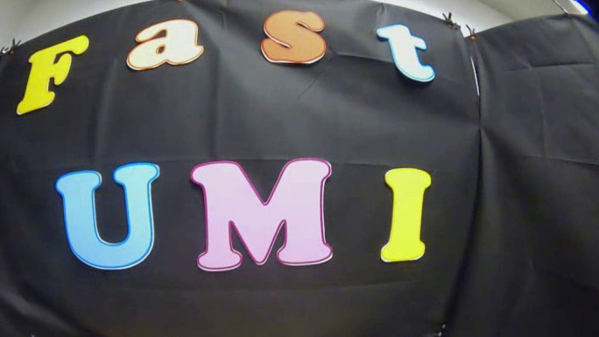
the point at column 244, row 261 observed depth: 68 centimeters
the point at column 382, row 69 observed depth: 82 centimeters
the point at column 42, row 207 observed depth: 61 centimeters
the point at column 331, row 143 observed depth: 75 centimeters
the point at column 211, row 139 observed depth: 70 centimeters
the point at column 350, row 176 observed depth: 75 centimeters
